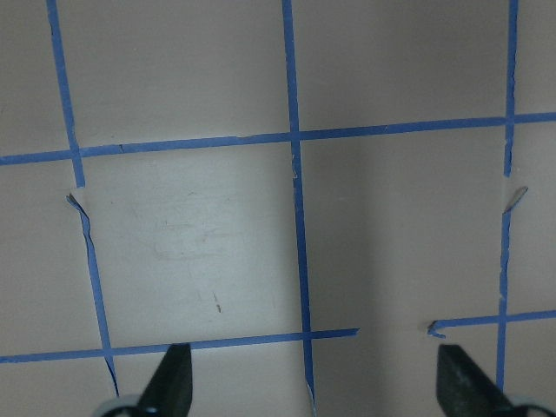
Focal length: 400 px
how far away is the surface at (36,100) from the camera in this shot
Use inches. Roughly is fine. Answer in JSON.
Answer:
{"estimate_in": 17}
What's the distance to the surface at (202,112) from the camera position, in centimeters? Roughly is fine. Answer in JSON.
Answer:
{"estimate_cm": 43}
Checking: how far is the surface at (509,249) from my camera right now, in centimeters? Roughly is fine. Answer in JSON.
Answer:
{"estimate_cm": 47}
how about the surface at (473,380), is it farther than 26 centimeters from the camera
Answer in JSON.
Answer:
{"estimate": false}
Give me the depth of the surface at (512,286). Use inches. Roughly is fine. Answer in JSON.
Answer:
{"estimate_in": 19}
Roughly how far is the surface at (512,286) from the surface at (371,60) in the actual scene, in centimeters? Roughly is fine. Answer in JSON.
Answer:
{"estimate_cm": 32}
